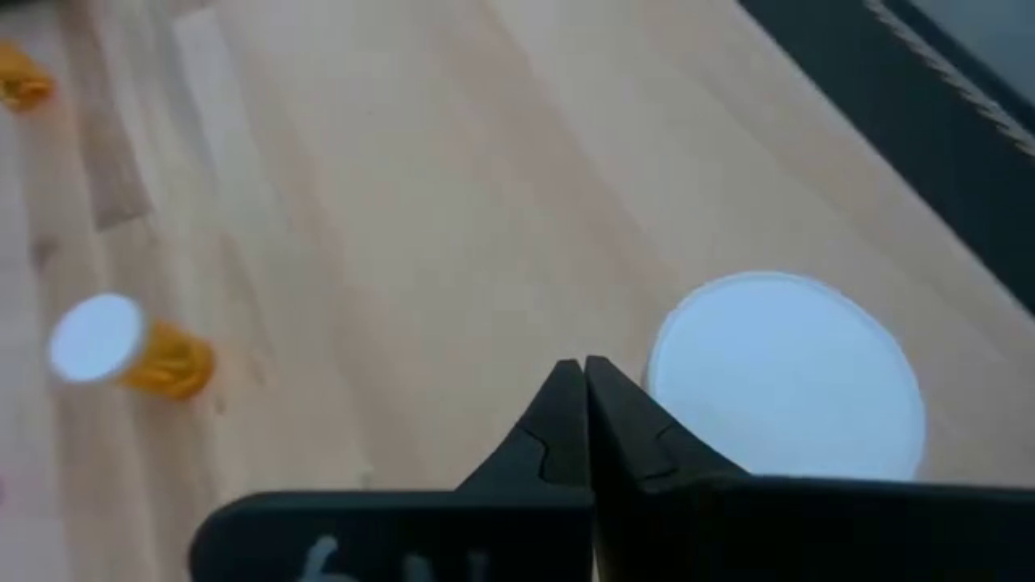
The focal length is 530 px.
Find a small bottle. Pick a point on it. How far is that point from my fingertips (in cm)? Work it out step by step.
Where the fingertips would meet: pixel (573, 382), depth ≈ 10.9 cm
Small bottle: pixel (120, 346), depth ≈ 25.4 cm
Ahead = object depth − fingertip depth = 25.4 − 10.9 = 14.5 cm
Right of the fingertips ≈ -20.7 cm
Down from the fingertips ≈ 0.8 cm
Total distance = √(ahead² + right² + down²) = √(14.5² + (-20.7)² + 0.8²) = 25.3 cm
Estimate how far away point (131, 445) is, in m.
0.302
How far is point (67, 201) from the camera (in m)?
0.371
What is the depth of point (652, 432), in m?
0.073
